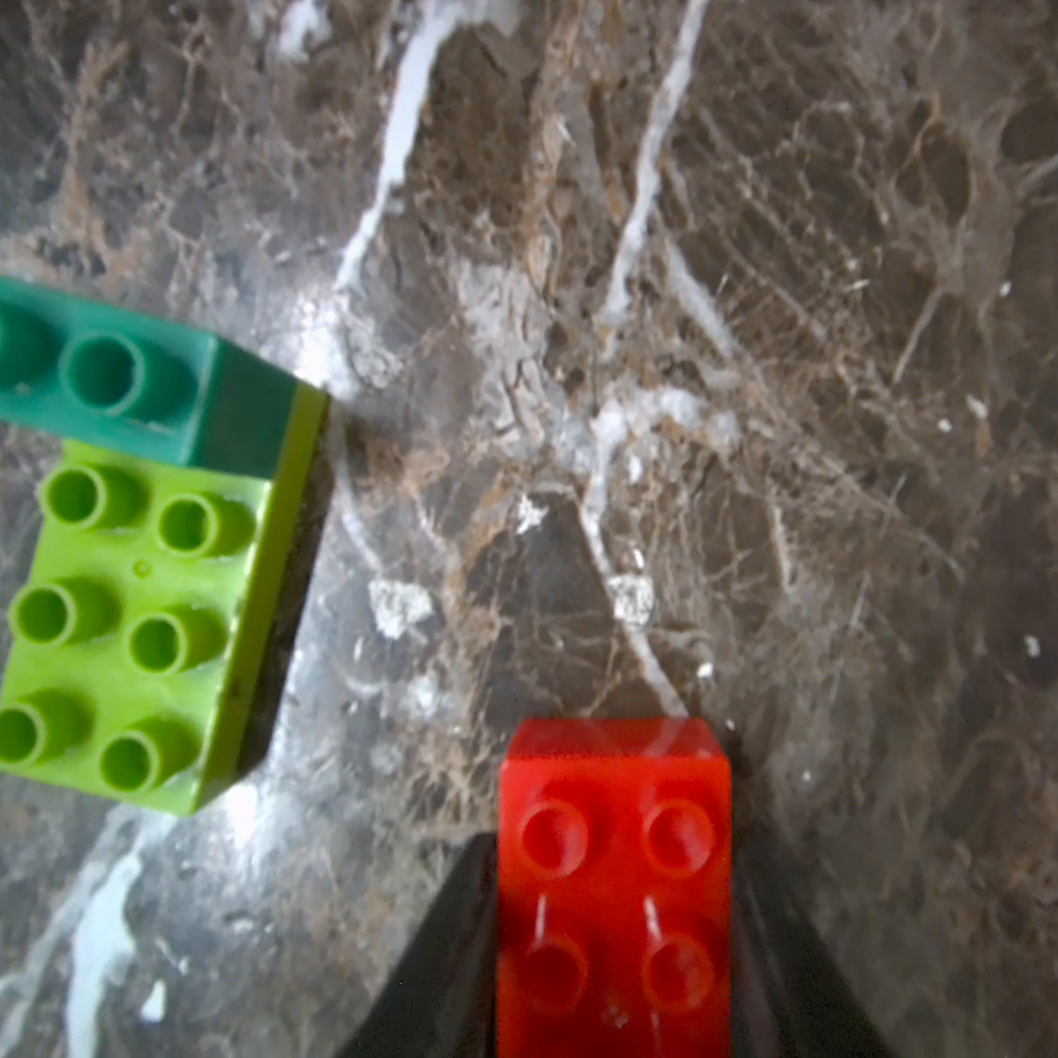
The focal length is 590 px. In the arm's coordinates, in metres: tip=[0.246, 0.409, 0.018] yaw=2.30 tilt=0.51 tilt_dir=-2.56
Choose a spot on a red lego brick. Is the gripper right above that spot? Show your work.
Red lego brick: at (614, 881)
Going straight down, the gripper lands at: (619, 864)
Offset right in the image ≈ -0.002 m
Offset up in the image ≈ 0.006 m (measured in the arm's xy plane; from this camera angle, the point appears below the landing spot)
Image right, in the arm's axes = (cos(yaw), sin(yaw)) = (cos(2.30), sin(2.30)) = (-0.666, 0.746)
Image up, in the arm's axes = (-sin(yaw), cos(yaw)) = (-0.746, -0.666)
Move = offset right × image right + offset up × image up = -0.002 × (-0.666, 0.746) + 0.006 × (-0.746, -0.666) = (-0.003, -0.005) m
Goal = tip + move = (0.246, 0.409) + (-0.003, -0.005) = (0.243, 0.404) m
Length of the move = √((-0.003)² + (-0.005)²) = 0.006 m
Lined up (within 0.02 m)? 0.006 < 0.02, so yes
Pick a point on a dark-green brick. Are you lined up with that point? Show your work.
Dark-green brick: at (75, 377)
Going straight down, the gripper lands at: (619, 864)
Offset right in the image ≈ -0.065 m
Offset up in the image ≈ 0.064 m
Image right, in the arm's axes = (cos(yaw), sin(yaw)) = (cos(2.30), sin(2.30)) = (-0.666, 0.746)
Image up, in the arm's axes = (-sin(yaw), cos(yaw)) = (-0.746, -0.666)
Move = offset right × image right + offset up × image up = -0.065 × (-0.666, 0.746) + 0.064 × (-0.746, -0.666) = (-0.004, -0.091) m
Goal = tip + move = (0.246, 0.409) + (-0.004, -0.091) = (0.242, 0.318) m
Length of the move = √((-0.004)² + (-0.091)²) = 0.091 m
Lined up (within 0.02 m)? 0.091 ≥ 0.02, so no
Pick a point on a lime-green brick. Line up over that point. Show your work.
Lime-green brick: at (137, 622)
Going straight down, the gripper lands at: (619, 864)
Offset right in the image ≈ -0.070 m
Offset up in the image ≈ 0.037 m
Image right, in the arm's axes = (cos(yaw), sin(yaw)) = (cos(2.30), sin(2.30)) = (-0.666, 0.746)
Image up, in the arm's axes = (-sin(yaw), cos(yaw)) = (-0.746, -0.666)
Move = offset right × image right + offset up × image up = -0.070 × (-0.666, 0.746) + 0.037 × (-0.746, -0.666) = (0.019, -0.077) m
Goal = tip + move = (0.246, 0.409) + (0.019, -0.077) = (0.265, 0.332) m
Length of the move = √(0.019² + (-0.077)²) = 0.079 m
Lined up before the move (within 0.02 m)? 0.079 ≥ 0.02, so no
